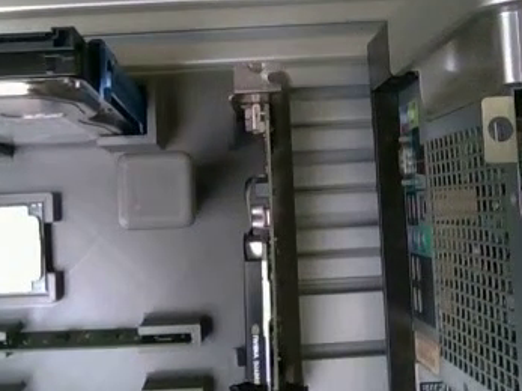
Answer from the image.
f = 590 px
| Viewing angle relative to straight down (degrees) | 3 |
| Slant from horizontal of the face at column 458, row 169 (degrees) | 90 |
